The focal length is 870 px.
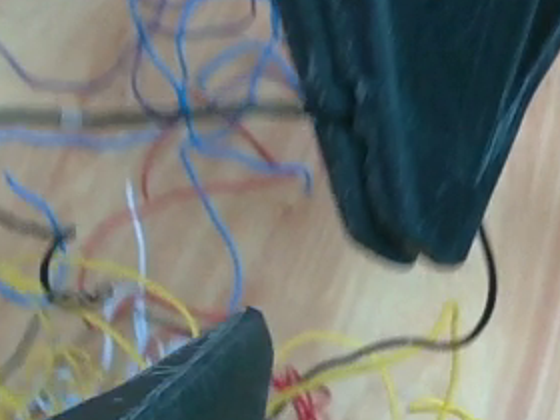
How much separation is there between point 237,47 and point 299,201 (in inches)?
3.81

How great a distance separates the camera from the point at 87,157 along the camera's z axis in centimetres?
44.1

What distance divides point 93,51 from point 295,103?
0.10m

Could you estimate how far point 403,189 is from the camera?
0.11m

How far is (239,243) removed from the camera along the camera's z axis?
0.42 metres

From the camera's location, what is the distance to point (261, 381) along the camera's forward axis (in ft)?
0.48

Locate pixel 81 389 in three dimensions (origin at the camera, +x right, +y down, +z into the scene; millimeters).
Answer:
(-81, 76, 390)

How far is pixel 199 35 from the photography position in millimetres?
478

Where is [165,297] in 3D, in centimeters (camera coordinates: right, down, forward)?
(-4.9, 4.0, 40.9)

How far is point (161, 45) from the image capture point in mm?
473

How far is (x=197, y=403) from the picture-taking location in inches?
4.53

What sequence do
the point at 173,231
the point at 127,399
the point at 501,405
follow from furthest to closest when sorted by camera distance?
the point at 173,231, the point at 501,405, the point at 127,399

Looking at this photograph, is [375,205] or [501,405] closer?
[375,205]

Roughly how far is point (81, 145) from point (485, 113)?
1.143ft

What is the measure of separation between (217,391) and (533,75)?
0.206 feet

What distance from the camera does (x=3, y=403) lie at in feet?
1.27

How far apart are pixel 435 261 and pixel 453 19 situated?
1.27 inches

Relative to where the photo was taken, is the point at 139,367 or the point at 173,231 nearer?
the point at 139,367

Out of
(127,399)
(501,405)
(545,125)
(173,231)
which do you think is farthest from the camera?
(545,125)

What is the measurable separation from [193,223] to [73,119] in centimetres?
8.0

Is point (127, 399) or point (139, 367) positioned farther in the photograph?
point (139, 367)

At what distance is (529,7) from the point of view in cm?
12.2

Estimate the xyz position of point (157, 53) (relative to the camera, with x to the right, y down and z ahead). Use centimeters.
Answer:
(-6.0, -8.0, 47.1)
